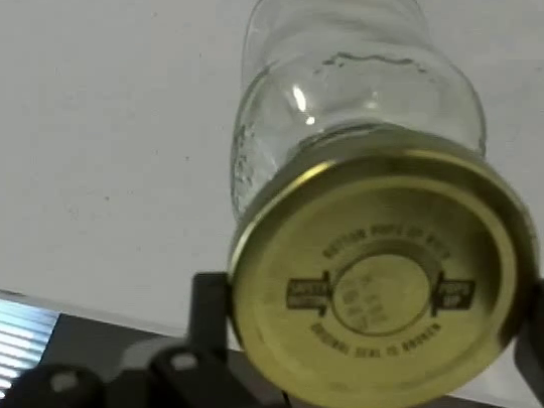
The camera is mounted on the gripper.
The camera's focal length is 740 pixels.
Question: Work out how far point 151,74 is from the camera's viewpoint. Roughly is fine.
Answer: 367 mm.

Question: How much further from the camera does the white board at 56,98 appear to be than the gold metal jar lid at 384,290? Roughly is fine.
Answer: 213 mm.

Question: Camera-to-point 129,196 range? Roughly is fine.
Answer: 399 mm.

